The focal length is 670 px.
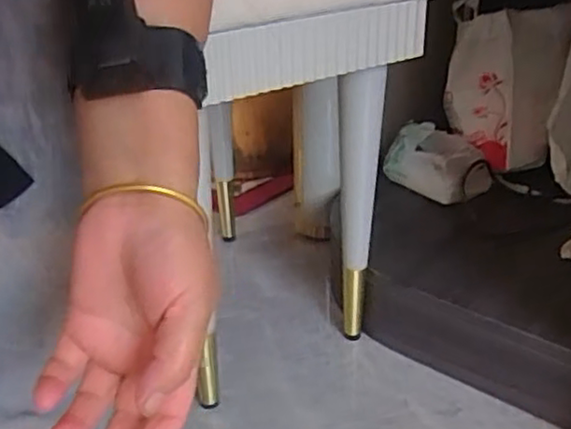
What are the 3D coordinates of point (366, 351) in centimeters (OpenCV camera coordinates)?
(9.7, 16.5, 79.5)

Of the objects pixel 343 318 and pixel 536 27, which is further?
pixel 536 27

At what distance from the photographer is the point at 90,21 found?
30.7 cm

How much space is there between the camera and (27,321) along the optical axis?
0.49 m

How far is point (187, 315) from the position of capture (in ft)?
1.03

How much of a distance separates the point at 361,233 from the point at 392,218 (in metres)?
0.23

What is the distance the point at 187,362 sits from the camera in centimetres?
31.3

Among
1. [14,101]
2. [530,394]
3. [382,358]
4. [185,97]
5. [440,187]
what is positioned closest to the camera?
[185,97]

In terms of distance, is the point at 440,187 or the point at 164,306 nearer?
the point at 164,306

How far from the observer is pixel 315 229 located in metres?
1.03

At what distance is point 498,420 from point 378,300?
0.19m

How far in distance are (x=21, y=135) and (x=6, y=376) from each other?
19.5cm

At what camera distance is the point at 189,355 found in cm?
31.5

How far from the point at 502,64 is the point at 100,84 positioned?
2.392 ft

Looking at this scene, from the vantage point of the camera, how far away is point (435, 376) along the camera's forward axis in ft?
2.46

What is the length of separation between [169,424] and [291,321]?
48.8 centimetres

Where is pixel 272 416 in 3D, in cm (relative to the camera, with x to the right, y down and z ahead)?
(-1.4, 21.2, 70.0)

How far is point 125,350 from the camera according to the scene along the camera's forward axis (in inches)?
13.72

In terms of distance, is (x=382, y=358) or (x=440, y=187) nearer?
(x=382, y=358)

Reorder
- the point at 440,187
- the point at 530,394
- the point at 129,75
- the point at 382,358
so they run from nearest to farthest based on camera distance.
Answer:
the point at 129,75 → the point at 530,394 → the point at 382,358 → the point at 440,187

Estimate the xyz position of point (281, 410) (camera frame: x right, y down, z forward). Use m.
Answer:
(-0.004, 0.209, 0.708)

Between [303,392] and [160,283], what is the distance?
45.6 centimetres

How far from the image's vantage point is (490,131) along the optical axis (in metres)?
0.91
